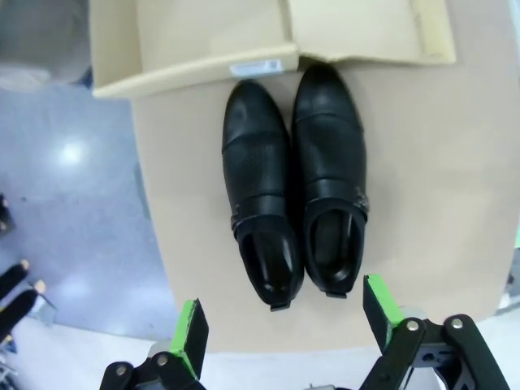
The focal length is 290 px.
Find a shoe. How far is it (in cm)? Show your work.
Position in the image: (255, 138)
Edges: (247, 80), (274, 309)
Size in the image = √((274 − 247)² + (309 − 80)²) = 231 px
Actual size ≈ 27.4 cm
Depth = focal length × actual size / size in the image = 290 × 27.4 / 231 = 34.4 cm
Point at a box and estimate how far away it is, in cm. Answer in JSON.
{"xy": [154, 46], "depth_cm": 34.0}
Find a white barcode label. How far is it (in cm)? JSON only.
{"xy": [268, 67], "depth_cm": 28.0}
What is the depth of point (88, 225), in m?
1.401
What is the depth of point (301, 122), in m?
0.325
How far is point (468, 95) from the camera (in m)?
0.317
